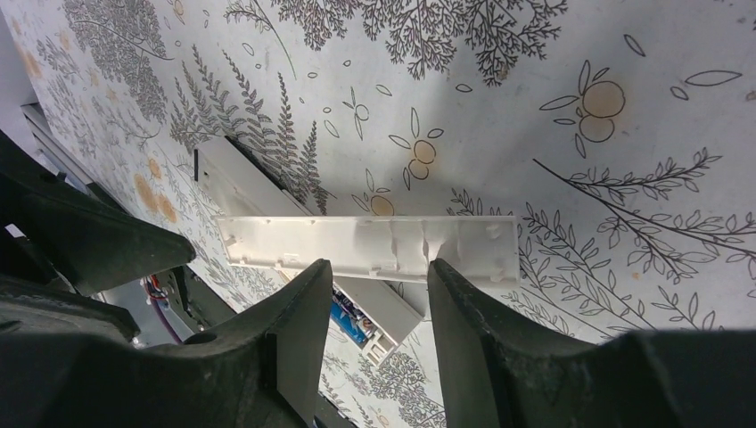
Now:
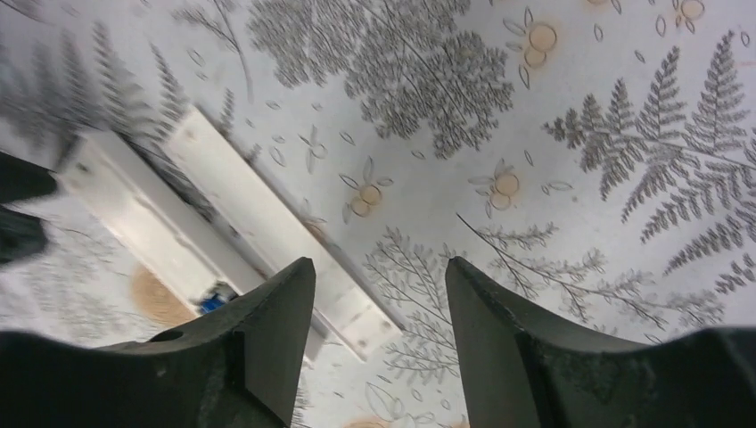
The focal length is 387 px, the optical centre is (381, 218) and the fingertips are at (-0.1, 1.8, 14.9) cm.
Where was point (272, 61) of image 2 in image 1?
[297, 27]
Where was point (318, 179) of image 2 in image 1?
[371, 145]
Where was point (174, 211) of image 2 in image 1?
[270, 200]
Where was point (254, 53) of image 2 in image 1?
[283, 24]
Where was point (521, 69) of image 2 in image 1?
out of view
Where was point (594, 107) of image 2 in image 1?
out of view
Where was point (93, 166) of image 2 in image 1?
[209, 171]
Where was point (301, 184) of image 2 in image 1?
[359, 153]
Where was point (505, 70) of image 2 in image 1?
out of view
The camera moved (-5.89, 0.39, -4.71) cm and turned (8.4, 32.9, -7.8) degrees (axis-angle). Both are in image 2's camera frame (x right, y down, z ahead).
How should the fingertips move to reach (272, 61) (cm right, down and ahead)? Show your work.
Same point in image 1: (297, 27)
Lens distortion: small
With the camera's turn undone = (297, 27) rotated by (-8.4, -32.9, 7.8) degrees = (49, 15)
Disparity in x = 49 - 272 = -223 px
Pixels from centre = 49 - 381 = -332 px
Depth = (focal length × move right - pixels from centre × move ahead) / disparity = (387 × (-5.89) - (-332) × (-4.71)) / (-223) = (-2279.43 - 1563.72) / (-223) = -3843.15 / (-223) = 17.2 cm
Right of the camera = (x - centre x) × depth / focal length = (272 - 381) × 17.2 / 387 = -4.8 cm
Down from the camera = (y - centre y) × depth / focal length = (61 - 218) × 17.2 / 387 = -7.0 cm
Offset = (right, down, depth) - fingertips = (-4.8, -7.0, 17.2) - (-0.1, 1.8, 14.9) = (-4.7, -8.8, 2.3) cm
Between the fingers? no
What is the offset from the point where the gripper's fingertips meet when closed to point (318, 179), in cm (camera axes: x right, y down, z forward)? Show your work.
Same point in image 1: (371, 145)
Lens distortion: small
With the camera's turn undone = (371, 145) rotated by (-8.4, -32.9, 7.8) degrees = (128, 177)
Disparity in x = 128 - 318 = -190 px
Pixels from centre = 128 - 381 = -253 px
Depth = (focal length × move right - pixels from centre × move ahead) / disparity = (387 × (-5.89) - (-253) × (-4.71)) / (-190) = (-2279.43 - 1191.63) / (-190) = -3471.06 / (-190) = 18.3 cm
Right of the camera = (x - centre x) × depth / focal length = (318 - 381) × 18.3 / 387 = -3.0 cm
Down from the camera = (y - centre y) × depth / focal length = (179 - 218) × 18.3 / 387 = -1.8 cm
Offset = (right, down, depth) - fingertips = (-3.0, -1.8, 18.3) - (-0.1, 1.8, 14.9) = (-2.9, -3.6, 3.4) cm
Between the fingers? no
